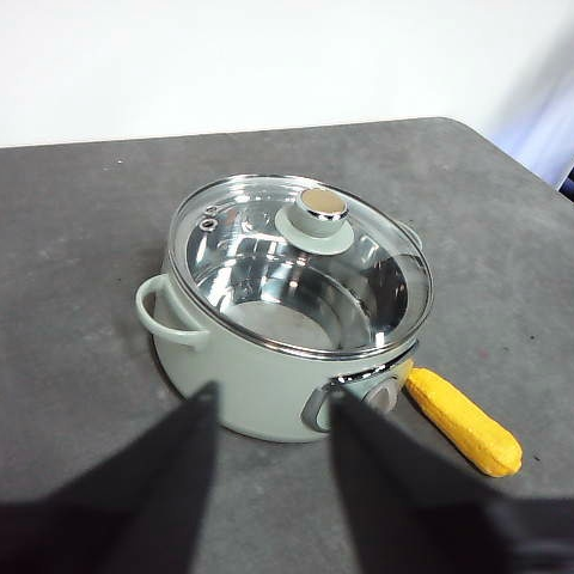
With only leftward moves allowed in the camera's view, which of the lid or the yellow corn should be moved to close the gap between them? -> the yellow corn
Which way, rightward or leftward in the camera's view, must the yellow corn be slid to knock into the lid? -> leftward
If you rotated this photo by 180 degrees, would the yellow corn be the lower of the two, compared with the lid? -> no
